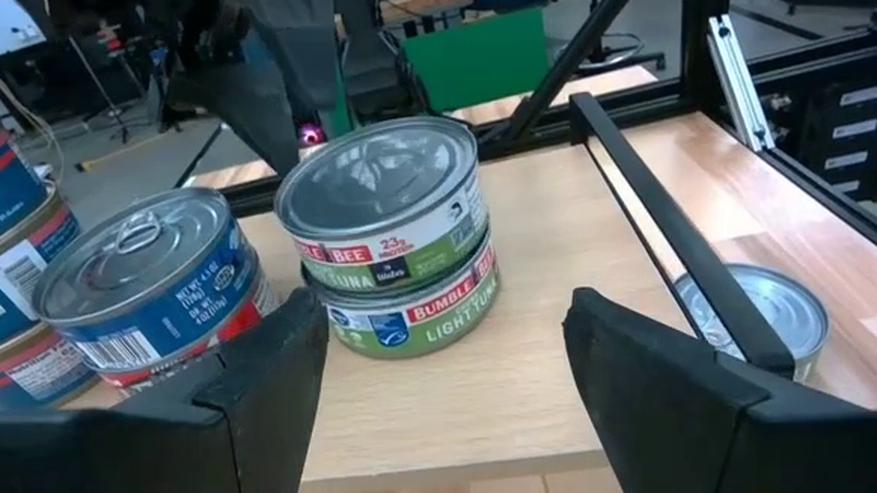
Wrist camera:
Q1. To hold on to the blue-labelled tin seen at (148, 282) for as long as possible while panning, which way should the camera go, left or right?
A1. Left

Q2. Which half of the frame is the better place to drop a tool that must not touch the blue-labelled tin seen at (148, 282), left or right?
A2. Right

